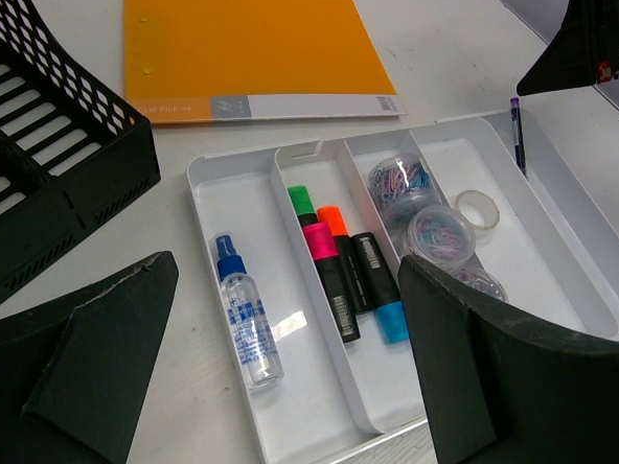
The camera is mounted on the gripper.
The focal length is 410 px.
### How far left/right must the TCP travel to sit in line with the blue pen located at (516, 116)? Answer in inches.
Right 10.1 inches.

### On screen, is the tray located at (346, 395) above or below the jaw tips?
Below.

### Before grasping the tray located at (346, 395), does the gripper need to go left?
No.

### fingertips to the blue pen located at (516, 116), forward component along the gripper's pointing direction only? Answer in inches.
Approximately 12.4 inches.

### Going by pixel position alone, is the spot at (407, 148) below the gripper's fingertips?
No.

